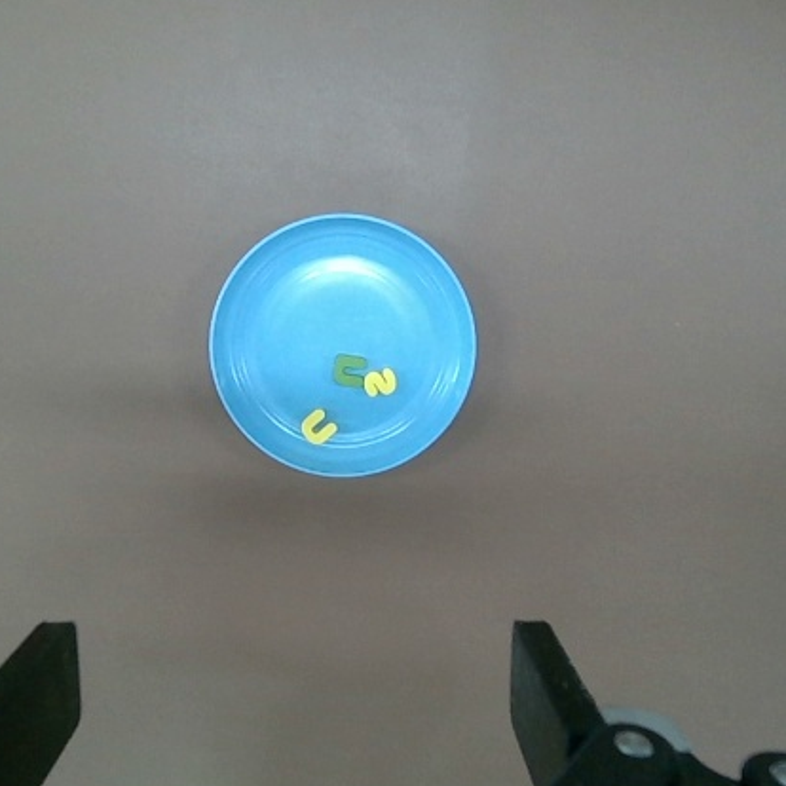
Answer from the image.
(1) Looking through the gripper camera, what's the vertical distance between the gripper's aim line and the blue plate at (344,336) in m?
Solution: Up: 0.044 m
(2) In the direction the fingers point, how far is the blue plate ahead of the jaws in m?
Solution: Roughly 0.407 m
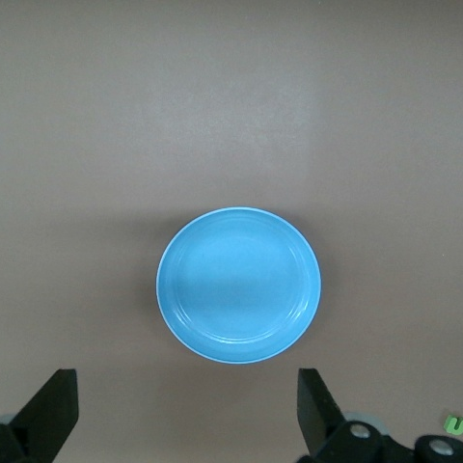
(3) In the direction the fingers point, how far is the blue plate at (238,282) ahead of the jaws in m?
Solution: Roughly 0.304 m
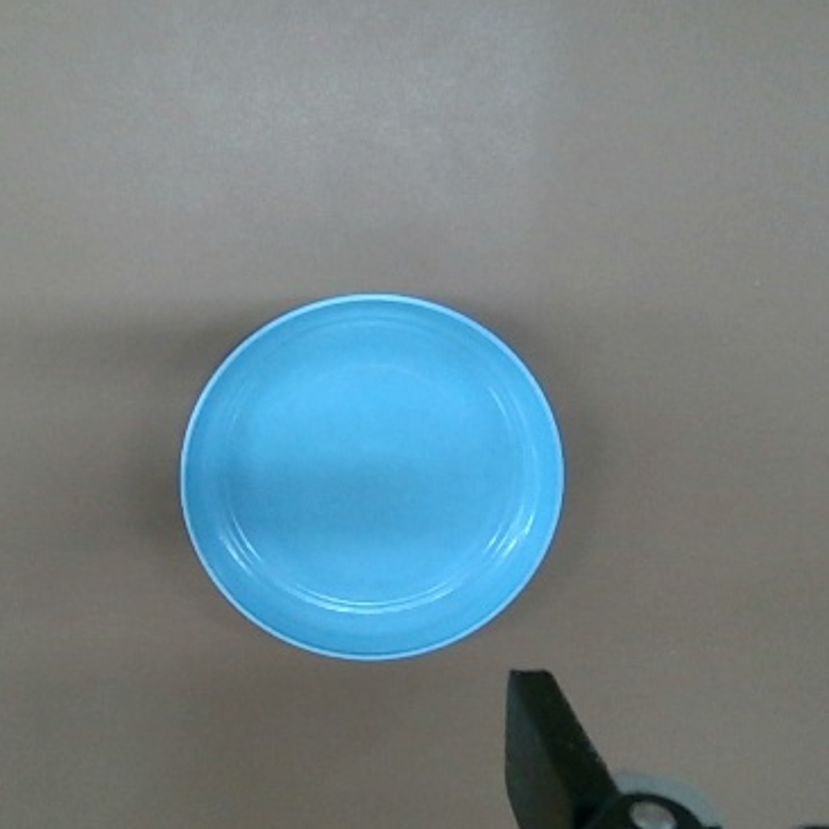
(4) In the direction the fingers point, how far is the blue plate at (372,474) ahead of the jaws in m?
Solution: Roughly 0.308 m
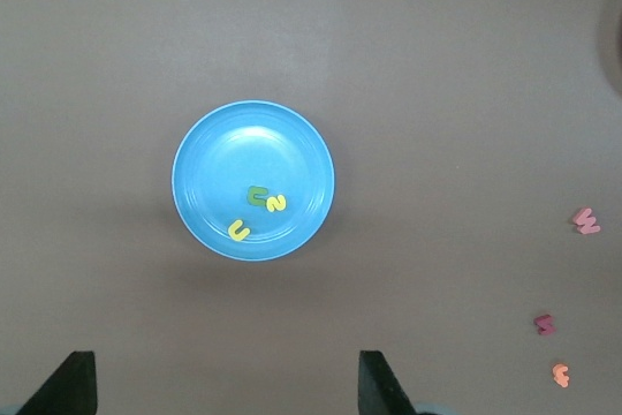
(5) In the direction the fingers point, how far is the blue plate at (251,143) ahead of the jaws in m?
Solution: Roughly 0.401 m
